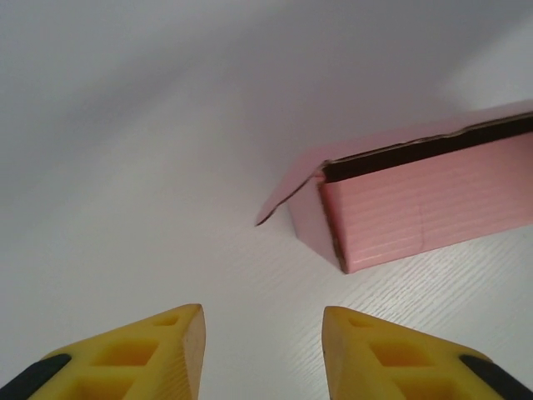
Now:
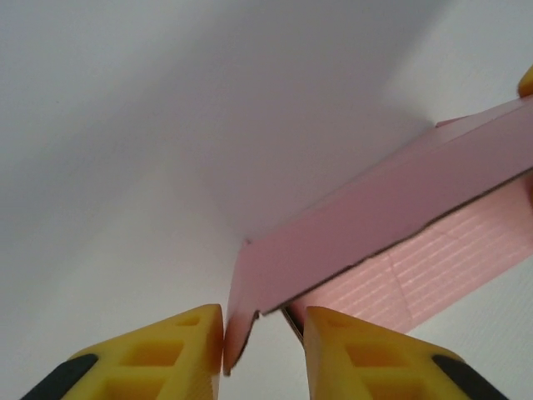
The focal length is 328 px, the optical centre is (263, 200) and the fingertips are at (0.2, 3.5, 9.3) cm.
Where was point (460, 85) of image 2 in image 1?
[509, 94]
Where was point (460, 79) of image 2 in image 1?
[510, 88]
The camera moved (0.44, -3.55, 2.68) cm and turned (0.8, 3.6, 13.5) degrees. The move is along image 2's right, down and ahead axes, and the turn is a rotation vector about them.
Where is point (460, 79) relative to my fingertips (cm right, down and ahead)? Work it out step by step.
In image 1: (510, 88)
Lens distortion: small
Without the rotation = (510, 88) rotated by (-0.8, -3.6, -13.5) degrees = (448, 48)
Disparity in y = 48 - 79 = -31 px
Pixels from centre = 48 - 200 = -152 px
Depth = (focal length × move down - pixels from centre × move ahead) / disparity = (328 × (-3.55) - (-152) × 2.68) / (-31) = (-1164.4 - (-407.36)) / (-31) = -757.04 / (-31) = 24.4 cm
Right of the camera ≈ 14.9 cm
Down from the camera ≈ -9.0 cm
Offset = (right, down, depth) - fingertips = (14.9, -9.0, 24.4) - (0.2, 3.5, 9.3) = (14.7, -12.5, 15.1) cm
Is that point where the fingertips would close? no
